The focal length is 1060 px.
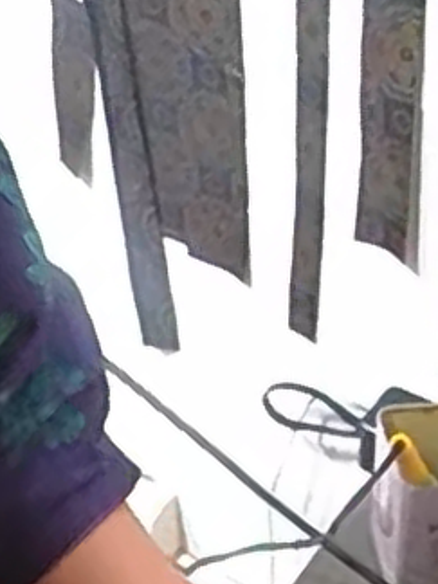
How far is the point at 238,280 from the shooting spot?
891 millimetres

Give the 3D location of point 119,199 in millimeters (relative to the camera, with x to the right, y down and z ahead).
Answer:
(-86, -81, 920)

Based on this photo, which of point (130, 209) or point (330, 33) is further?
point (130, 209)

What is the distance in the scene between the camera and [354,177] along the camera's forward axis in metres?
0.768

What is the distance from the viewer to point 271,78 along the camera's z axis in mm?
765

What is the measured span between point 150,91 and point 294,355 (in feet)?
0.820

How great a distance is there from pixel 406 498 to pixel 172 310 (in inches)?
13.34

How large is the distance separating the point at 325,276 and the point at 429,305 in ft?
0.310

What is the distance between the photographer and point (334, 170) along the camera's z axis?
0.774 m

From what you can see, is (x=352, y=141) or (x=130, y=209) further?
(x=130, y=209)

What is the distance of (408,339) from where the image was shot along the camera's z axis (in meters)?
0.809

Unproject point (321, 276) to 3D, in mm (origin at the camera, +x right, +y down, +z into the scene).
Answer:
(81, -13, 839)

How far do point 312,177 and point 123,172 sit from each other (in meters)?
0.187

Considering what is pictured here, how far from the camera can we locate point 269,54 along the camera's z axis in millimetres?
754

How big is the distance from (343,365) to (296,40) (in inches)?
10.76

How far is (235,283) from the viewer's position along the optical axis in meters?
0.896

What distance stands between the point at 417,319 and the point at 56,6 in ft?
1.243

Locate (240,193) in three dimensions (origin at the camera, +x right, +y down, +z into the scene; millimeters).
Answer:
(17, -78, 844)

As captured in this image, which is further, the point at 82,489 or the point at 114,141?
the point at 114,141

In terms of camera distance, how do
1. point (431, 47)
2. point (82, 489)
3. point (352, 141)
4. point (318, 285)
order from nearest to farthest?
point (82, 489), point (431, 47), point (352, 141), point (318, 285)

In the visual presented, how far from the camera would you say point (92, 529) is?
0.418m

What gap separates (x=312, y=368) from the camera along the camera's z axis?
2.910 feet

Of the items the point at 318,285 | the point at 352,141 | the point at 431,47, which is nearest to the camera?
the point at 431,47
